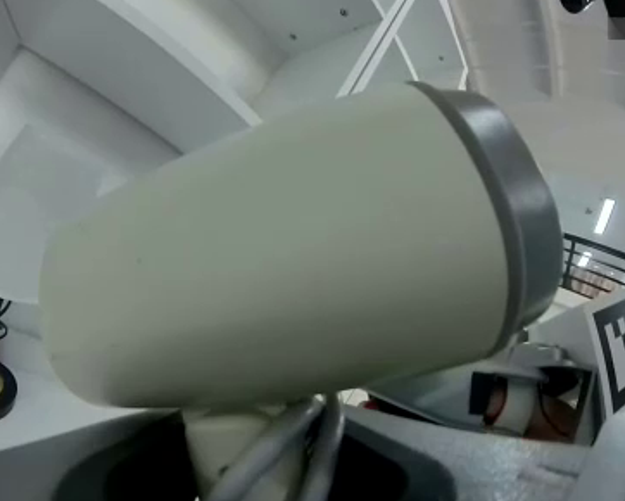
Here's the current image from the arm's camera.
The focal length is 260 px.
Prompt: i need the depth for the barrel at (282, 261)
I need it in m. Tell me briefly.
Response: The distance between the lens and the barrel at (282, 261) is 0.054m.

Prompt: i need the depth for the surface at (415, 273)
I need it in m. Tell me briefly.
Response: The distance between the lens and the surface at (415, 273) is 0.054m.

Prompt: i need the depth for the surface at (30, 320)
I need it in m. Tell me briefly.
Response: The distance between the lens and the surface at (30, 320) is 0.262m.

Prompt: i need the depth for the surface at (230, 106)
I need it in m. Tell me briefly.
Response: The distance between the lens and the surface at (230, 106) is 0.220m.

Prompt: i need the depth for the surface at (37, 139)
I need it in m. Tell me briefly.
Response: The distance between the lens and the surface at (37, 139) is 0.156m.

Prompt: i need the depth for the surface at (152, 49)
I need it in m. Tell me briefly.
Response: The distance between the lens and the surface at (152, 49) is 0.167m.

